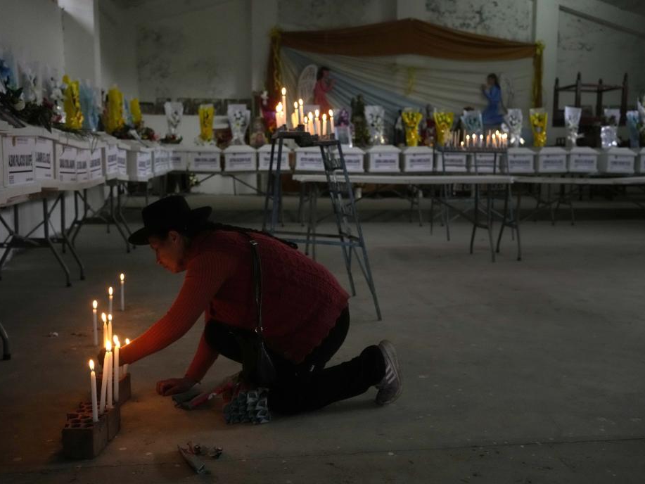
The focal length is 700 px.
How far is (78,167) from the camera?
4786 mm

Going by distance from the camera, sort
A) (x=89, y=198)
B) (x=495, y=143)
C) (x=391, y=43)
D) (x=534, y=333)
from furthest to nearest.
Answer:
(x=391, y=43) > (x=89, y=198) > (x=495, y=143) > (x=534, y=333)

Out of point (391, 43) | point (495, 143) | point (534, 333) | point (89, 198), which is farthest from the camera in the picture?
point (391, 43)

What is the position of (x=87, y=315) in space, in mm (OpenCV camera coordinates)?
(-1415, 443, 4214)

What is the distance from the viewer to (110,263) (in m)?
6.08

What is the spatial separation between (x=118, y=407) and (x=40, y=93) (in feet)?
13.7

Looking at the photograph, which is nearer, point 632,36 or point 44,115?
point 44,115

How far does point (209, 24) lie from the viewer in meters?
14.4

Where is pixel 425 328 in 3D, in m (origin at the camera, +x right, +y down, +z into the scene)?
(0.58, 0.49, 3.96)

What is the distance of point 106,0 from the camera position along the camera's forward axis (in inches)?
494

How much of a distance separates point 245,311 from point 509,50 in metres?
13.5

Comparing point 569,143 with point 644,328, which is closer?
point 644,328

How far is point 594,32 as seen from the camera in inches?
596

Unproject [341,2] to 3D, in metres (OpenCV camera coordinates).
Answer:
(0.39, -4.95, 14.50)

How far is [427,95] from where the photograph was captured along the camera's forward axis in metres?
14.7

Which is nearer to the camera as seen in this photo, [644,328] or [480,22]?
[644,328]

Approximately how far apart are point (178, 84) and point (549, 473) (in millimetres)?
13420

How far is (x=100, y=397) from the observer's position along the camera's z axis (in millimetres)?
2417

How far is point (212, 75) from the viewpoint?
572 inches

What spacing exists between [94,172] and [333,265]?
83.2 inches

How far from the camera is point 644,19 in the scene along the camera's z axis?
1508 cm

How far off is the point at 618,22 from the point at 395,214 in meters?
8.32

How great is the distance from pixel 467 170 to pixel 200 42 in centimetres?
778
